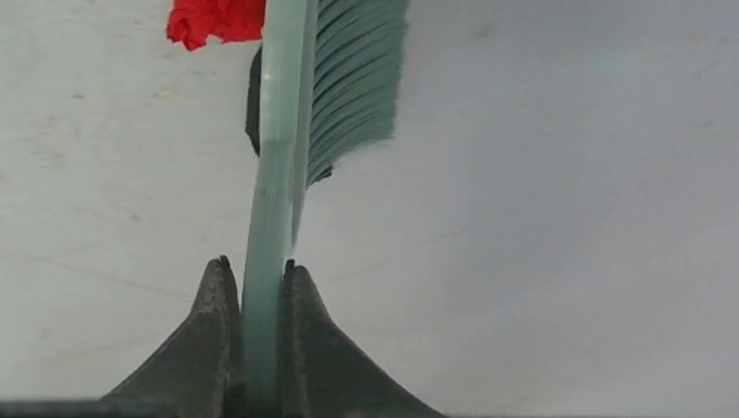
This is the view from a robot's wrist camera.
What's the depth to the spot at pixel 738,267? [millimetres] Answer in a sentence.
From where the picture was taken, the spot at pixel 738,267 is about 488 mm away.
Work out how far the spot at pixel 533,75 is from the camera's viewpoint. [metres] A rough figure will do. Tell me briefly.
The depth of the spot at pixel 533,75 is 0.30 m.
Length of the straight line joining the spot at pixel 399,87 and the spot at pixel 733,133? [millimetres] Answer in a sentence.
The estimated distance from the spot at pixel 733,133 to the spot at pixel 399,87 is 217 mm.
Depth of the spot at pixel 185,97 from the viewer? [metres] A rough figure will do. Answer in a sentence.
In this image, the depth of the spot at pixel 185,97 is roughly 0.23 m.
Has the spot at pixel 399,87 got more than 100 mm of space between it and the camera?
yes
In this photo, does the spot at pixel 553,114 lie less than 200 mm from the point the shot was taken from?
no
